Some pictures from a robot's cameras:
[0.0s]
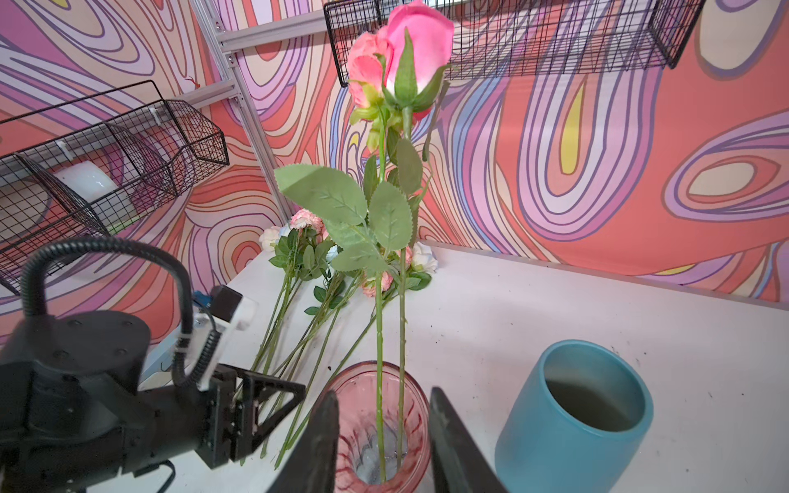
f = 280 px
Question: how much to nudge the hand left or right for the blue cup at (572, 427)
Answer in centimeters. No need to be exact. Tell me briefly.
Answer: Just about 13 cm right.

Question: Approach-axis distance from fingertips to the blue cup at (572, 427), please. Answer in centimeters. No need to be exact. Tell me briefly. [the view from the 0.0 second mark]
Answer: 6 cm more.

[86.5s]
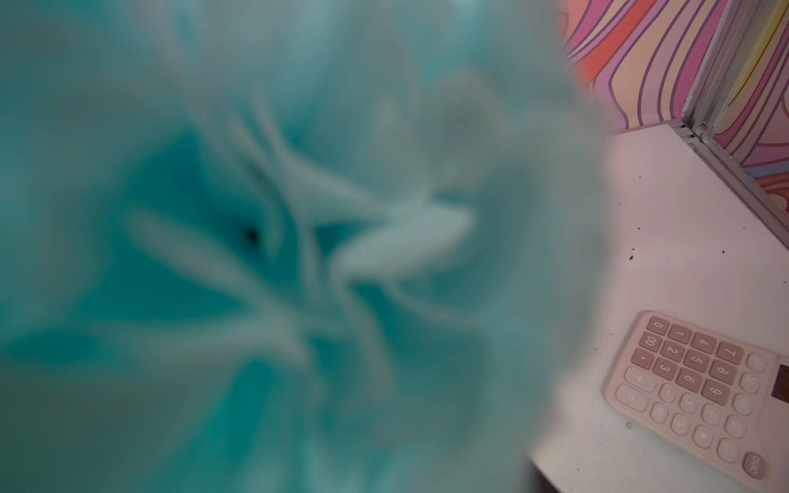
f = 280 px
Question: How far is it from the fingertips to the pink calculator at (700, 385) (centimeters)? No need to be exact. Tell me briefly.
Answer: roughly 35 cm

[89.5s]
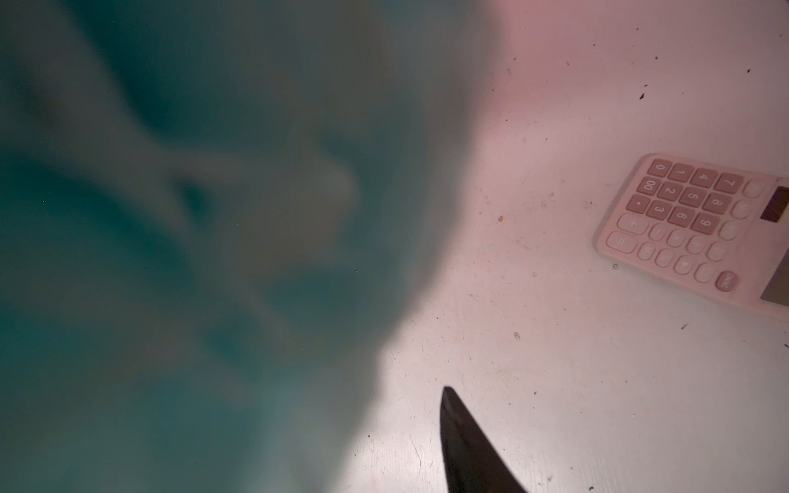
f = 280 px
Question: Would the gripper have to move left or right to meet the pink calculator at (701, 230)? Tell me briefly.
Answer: Right, I think.

